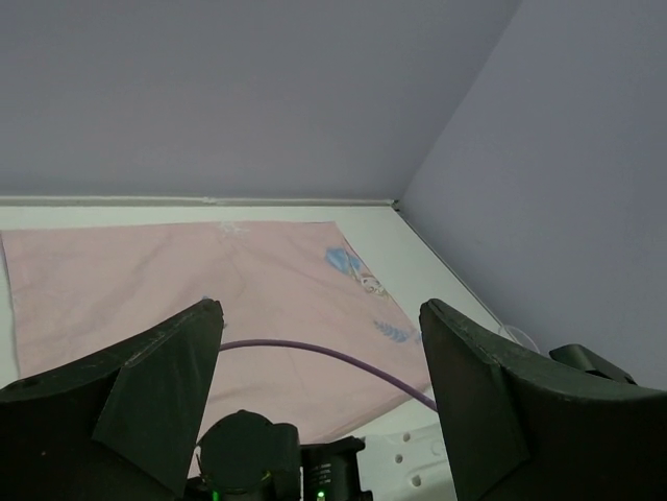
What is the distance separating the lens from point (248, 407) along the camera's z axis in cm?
49.3

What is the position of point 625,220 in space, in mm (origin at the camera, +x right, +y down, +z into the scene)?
(529, -65, 738)

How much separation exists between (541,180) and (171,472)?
0.904 m

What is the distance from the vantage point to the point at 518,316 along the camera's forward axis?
35.72 inches

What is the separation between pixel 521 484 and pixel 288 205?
84.0cm

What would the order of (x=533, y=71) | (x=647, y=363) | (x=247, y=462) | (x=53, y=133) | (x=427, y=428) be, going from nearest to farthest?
(x=247, y=462) → (x=427, y=428) → (x=53, y=133) → (x=647, y=363) → (x=533, y=71)

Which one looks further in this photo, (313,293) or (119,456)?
(313,293)

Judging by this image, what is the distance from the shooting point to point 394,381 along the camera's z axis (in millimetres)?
606

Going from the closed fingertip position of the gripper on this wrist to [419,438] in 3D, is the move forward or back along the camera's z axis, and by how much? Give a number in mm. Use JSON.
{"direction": "forward", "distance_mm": 182}

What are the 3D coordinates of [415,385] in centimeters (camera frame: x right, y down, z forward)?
(12.3, 20.1, 63.3)

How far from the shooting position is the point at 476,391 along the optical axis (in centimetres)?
8.8

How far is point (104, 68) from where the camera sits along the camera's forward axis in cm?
54.6

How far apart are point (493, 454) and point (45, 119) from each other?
0.680 m

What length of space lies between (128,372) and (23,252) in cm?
56.7

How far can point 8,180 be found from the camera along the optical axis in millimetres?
585

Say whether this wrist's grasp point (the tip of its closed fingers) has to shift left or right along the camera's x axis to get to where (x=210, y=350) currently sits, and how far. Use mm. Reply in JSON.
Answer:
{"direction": "left", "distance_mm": 36}

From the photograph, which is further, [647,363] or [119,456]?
[647,363]

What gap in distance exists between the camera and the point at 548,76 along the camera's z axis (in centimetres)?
81.5

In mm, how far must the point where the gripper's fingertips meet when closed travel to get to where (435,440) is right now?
236

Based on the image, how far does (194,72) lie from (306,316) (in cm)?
40.9

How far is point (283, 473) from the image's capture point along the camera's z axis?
28.0cm

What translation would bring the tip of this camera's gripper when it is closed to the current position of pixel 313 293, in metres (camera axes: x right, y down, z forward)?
(-0.034, 0.047, 0.542)

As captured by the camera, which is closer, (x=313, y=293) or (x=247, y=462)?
(x=247, y=462)

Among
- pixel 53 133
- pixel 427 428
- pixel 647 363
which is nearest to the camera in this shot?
pixel 427 428

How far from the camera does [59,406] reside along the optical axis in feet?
0.205

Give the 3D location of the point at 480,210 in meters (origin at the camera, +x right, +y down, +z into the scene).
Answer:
(0.340, -0.109, 0.957)

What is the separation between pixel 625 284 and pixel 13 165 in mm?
1028
